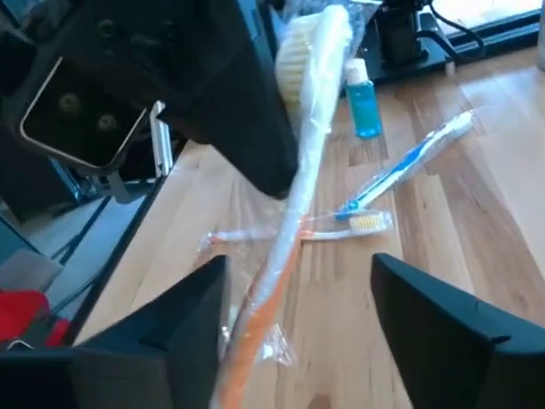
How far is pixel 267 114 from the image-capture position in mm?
96

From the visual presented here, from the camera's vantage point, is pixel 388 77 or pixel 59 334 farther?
pixel 388 77

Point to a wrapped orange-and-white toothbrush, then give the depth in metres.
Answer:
(287, 216), 0.095 metres

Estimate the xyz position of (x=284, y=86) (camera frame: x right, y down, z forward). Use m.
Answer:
(0.003, -0.034, 0.105)

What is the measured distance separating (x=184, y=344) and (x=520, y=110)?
0.437 meters

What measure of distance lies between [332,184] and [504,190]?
16.1 centimetres

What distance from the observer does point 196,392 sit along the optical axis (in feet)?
0.239

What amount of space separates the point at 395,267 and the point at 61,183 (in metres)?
2.840

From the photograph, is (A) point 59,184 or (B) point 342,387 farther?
(A) point 59,184

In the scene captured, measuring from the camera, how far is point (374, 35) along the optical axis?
60.6 cm

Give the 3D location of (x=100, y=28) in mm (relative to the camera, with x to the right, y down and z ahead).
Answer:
(-52, -53, 110)

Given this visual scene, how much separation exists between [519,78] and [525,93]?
0.038 m

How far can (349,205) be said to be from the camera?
14.26 inches

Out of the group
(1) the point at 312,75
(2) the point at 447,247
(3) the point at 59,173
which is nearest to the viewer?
(1) the point at 312,75

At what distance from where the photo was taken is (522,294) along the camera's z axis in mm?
241

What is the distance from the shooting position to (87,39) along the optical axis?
4.35 inches

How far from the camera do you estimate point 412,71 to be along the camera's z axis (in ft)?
1.627

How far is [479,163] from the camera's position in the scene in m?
0.344
